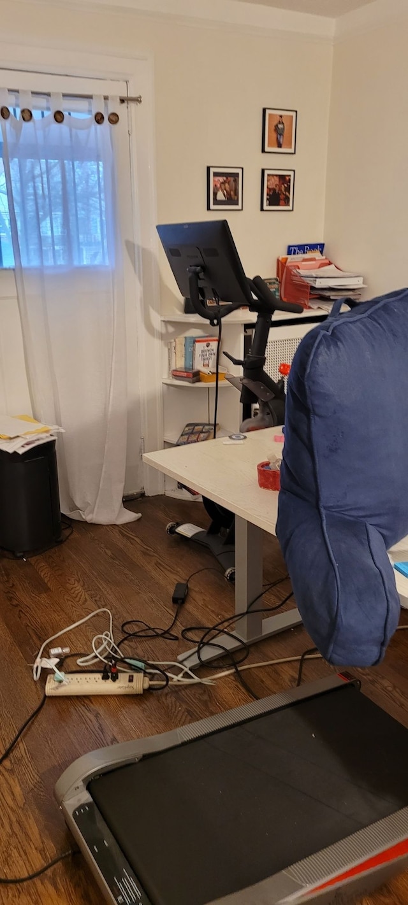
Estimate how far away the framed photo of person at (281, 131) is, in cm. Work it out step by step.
Opposite edges: (279, 109), (279, 152)
Real size: about 22.8 cm
Apparent size = 152 - 109 = 43 px
Focal length: about 680 px
Distance from the camera = focal length * real size / apparent size = 680 * 22.8 / 43 = 360.6 cm
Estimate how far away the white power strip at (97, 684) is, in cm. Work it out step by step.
Opposite edges: (45, 685), (149, 683)
Real size: about 31.4 cm
Apparent size = sqrt((149 - 45)^2 + (685 - 683)^2) = 104 px
Distance from the camera = focal length * real size / apparent size = 680 * 31.4 / 104 = 205.3 cm
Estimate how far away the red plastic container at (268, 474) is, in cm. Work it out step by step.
Opposite edges: (268, 461), (268, 490)
Real size: about 7.8 cm
Apparent size = 490 - 461 = 29 px
Distance from the camera = focal length * real size / apparent size = 680 * 7.8 / 29 = 182.9 cm
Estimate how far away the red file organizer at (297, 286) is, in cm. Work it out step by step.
Opposite edges: (306, 255), (306, 309)
Real size: about 29.3 cm
Apparent size = 309 - 255 = 54 px
Distance from the camera = focal length * real size / apparent size = 680 * 29.3 / 54 = 369.0 cm
